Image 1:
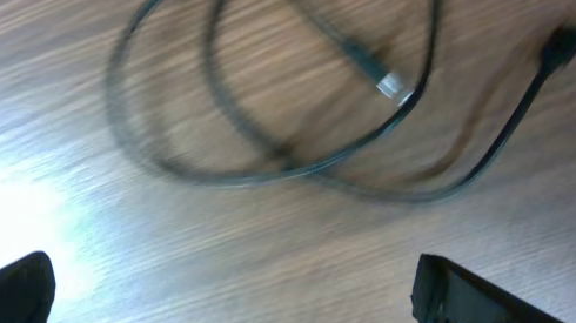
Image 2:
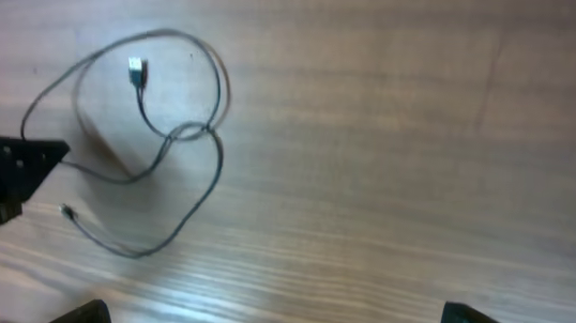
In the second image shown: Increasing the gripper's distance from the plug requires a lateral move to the right.
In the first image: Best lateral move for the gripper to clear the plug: left.
